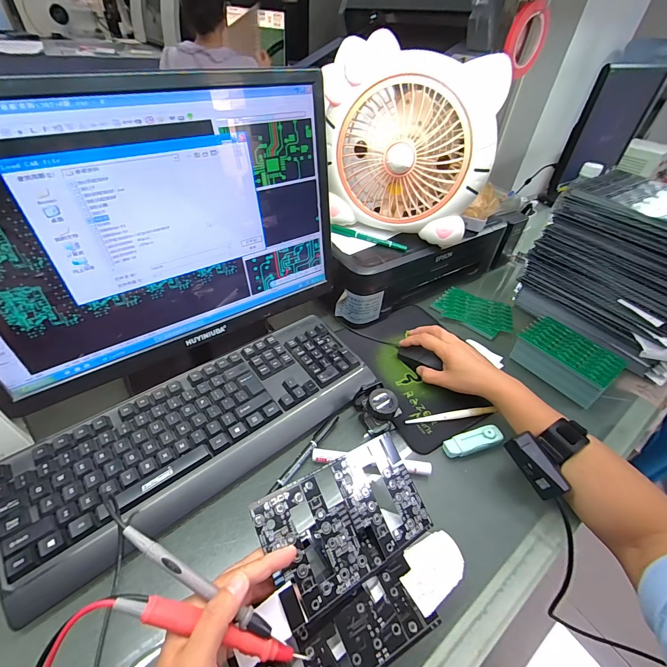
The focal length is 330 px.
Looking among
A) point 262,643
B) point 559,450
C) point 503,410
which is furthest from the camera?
point 503,410

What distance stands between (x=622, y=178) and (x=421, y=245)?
33.2 centimetres

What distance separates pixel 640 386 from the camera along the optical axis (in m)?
0.520

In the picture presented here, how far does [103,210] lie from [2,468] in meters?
0.287

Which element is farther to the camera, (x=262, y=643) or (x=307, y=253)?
(x=307, y=253)

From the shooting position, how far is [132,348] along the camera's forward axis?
406 millimetres

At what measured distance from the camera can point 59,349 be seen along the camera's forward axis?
0.607 metres

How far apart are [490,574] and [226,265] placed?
45.8 cm

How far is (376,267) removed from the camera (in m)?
0.527

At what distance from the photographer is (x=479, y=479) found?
0.407 m

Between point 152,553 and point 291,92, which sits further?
point 291,92

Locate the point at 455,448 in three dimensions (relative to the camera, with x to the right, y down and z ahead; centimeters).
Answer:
(15.4, 14.6, 42.0)

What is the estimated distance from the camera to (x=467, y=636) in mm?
304

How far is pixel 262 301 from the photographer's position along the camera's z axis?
485 millimetres

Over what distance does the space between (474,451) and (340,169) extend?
0.457 m

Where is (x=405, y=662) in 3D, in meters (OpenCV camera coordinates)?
(0.062, 0.281, 0.285)

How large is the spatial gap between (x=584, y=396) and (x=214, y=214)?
0.560 metres

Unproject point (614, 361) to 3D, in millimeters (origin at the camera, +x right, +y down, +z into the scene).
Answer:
(409, 41, 485)

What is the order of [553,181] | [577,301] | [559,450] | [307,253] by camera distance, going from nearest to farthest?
[559,450]
[307,253]
[577,301]
[553,181]

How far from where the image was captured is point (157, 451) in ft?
1.225

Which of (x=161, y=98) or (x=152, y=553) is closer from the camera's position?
(x=152, y=553)

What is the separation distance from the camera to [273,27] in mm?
1879

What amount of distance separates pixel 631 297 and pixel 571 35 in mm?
1327
